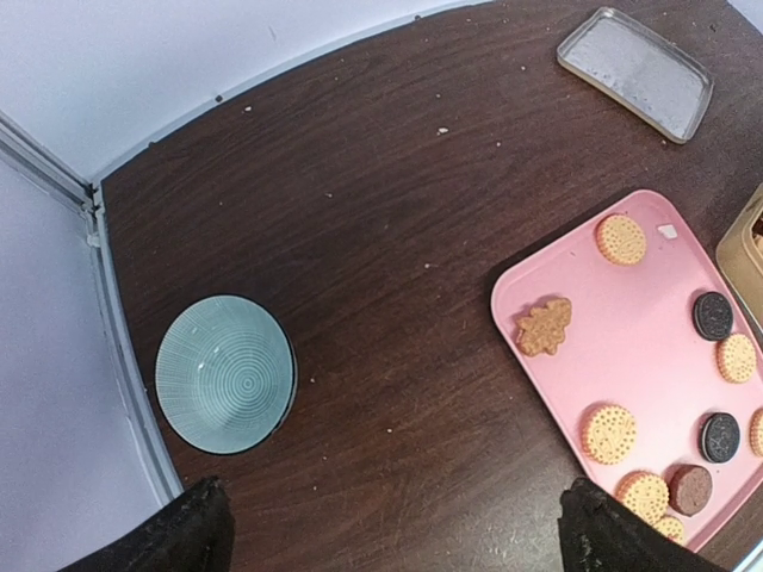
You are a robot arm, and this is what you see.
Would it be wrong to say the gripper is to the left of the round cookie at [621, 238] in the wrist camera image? no
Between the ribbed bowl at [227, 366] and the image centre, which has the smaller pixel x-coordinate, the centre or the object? the object
